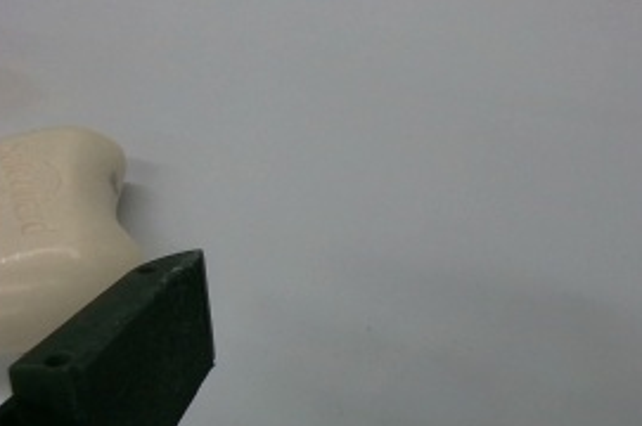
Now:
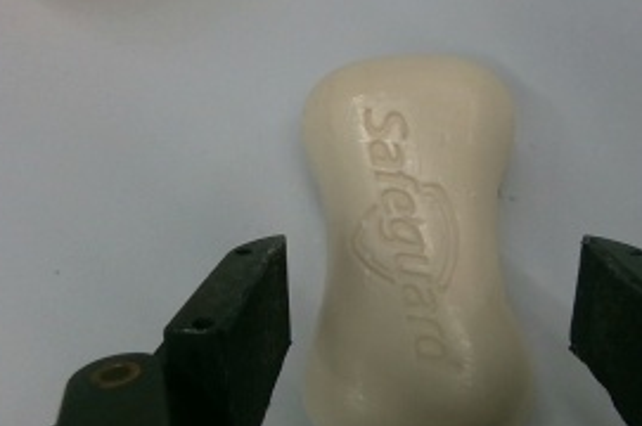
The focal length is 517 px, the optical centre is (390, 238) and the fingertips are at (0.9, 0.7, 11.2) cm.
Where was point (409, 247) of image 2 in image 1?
[23, 190]
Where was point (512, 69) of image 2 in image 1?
[141, 156]
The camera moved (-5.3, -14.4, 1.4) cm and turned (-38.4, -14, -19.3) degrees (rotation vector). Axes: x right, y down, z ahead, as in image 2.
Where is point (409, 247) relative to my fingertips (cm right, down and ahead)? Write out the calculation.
Match in image 1: (23, 190)
Lens distortion: small
Corrected for the turn = (23, 190) rotated by (38.4, 14, 19.3) degrees = (188, -361)
Parallax in y = -361 − 247 = -608 px
Pixels from centre = -361 − 238 = -599 px
Depth = (focal length × move down − pixels from centre × move ahead) ÷ parallax = (517 × (-14.4) − (-599) × 1.4) ÷ (-608) = (-7444.8 − (-838.6)) ÷ (-608) = -6606.2 ÷ (-608) = 10.9 cm
Right of the camera = (x − centre x) × depth ÷ focal length = (409 − 390) × 10.9 ÷ 517 = 0.4 cm
Down from the camera = (y − centre y) × depth ÷ focal length = (247 − 238) × 10.9 ÷ 517 = 0.2 cm
From the fingertips = (right, down, depth) − fingertips = (0.4, 0.2, 10.9) − (0.9, 0.7, 11.2) = (-0.5, -0.5, -0.3) cm
Between the fingers? yes
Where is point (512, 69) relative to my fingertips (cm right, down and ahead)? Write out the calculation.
Match in image 1: (141, 156)
Lens distortion: small
Corrected for the turn = (141, 156) rotated by (38.4, 14, 19.3) degrees = (332, -390)
Parallax in y = -390 − 69 = -459 px
Pixels from centre = -390 − 238 = -628 px
Depth = (focal length × move down − pixels from centre × move ahead) ÷ parallax = (517 × (-14.4) − (-628) × 1.4) ÷ (-459) = (-7444.8 − (-879.2)) ÷ (-459) = -6565.6 ÷ (-459) = 14.3 cm
Right of the camera = (x − centre x) × depth ÷ focal length = (512 − 390) × 14.3 ÷ 517 = 3.4 cm
Down from the camera = (y − centre y) × depth ÷ focal length = (69 − 238) × 14.3 ÷ 517 = -4.7 cm
From the fingertips = (right, down, depth) − fingertips = (3.4, -4.7, 14.3) − (0.9, 0.7, 11.2) = (2.5, -5.4, 3.1) cm
Between the fingers? no
